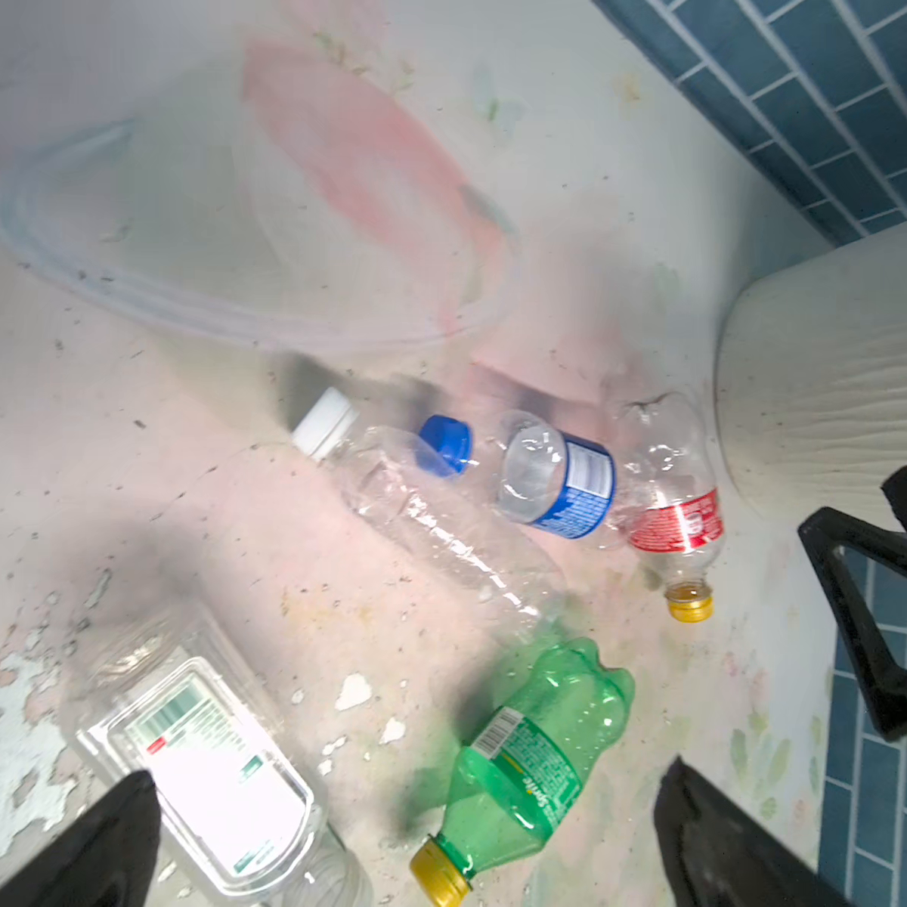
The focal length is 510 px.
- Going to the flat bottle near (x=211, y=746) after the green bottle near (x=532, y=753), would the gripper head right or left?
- Left
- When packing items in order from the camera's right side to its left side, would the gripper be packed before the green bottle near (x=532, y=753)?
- No
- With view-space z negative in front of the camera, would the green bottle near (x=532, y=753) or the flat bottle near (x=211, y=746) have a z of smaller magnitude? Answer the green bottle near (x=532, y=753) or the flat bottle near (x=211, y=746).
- The flat bottle
